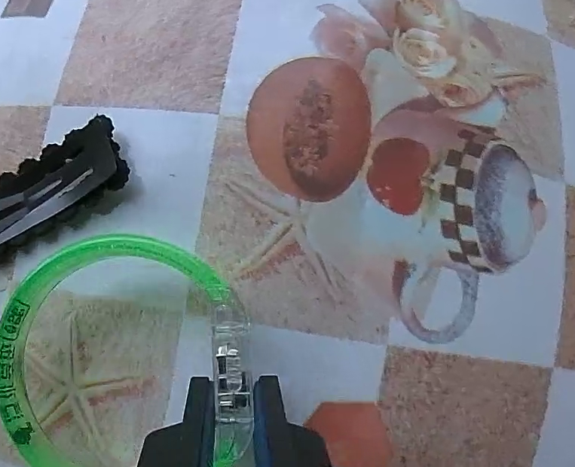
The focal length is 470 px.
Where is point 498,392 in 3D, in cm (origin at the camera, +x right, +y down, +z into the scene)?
(7.2, 5.1, 13.7)

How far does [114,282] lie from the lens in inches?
5.56

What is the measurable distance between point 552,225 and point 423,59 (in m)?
0.076

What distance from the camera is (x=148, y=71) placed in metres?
0.156

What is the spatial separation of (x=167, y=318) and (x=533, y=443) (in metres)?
0.134

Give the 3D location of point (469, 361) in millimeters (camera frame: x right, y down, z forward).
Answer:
(61, 40, 139)

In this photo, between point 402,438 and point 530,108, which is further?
point 530,108

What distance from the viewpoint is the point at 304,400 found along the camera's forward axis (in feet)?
0.446

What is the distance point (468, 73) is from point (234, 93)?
88 millimetres

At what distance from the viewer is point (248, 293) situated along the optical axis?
14.2 cm

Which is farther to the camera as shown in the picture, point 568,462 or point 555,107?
point 555,107

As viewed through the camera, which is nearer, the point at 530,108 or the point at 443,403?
the point at 443,403

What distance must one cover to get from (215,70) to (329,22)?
0.047 metres

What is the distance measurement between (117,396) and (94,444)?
0.063 ft

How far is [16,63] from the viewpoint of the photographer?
157 millimetres

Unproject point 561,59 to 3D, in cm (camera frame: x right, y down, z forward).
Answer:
(11.8, -7.5, 16.3)

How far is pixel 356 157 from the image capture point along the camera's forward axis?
5.95 inches

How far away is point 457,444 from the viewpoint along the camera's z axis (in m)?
0.134

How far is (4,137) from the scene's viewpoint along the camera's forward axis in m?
0.150

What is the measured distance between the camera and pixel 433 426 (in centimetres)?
13.5
